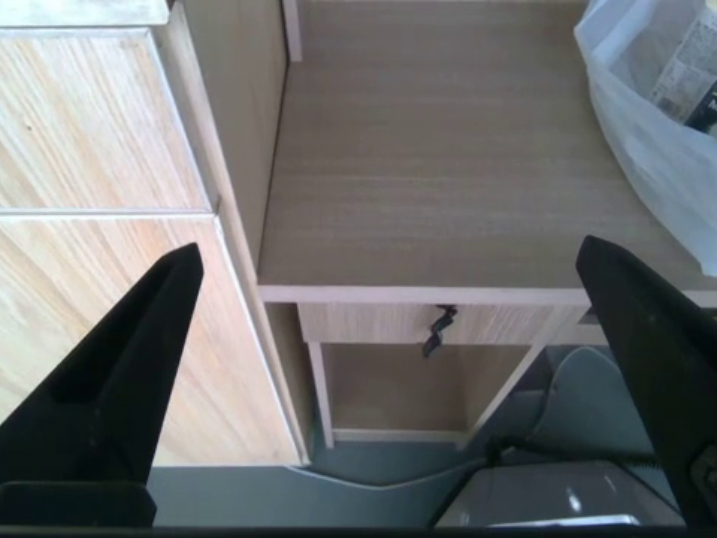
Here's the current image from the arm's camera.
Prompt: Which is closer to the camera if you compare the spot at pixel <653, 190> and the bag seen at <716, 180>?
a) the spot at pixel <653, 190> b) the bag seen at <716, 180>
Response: b) the bag seen at <716, 180>

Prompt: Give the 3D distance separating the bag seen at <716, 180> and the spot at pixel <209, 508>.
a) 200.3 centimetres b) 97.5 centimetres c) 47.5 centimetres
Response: b) 97.5 centimetres

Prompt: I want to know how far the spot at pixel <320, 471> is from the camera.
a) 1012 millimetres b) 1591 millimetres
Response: a) 1012 millimetres

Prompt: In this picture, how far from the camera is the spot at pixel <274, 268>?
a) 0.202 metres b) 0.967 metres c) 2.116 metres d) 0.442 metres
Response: d) 0.442 metres

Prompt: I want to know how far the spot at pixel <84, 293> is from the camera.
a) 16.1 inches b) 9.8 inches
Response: a) 16.1 inches

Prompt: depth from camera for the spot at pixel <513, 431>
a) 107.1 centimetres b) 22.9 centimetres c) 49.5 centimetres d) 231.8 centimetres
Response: a) 107.1 centimetres

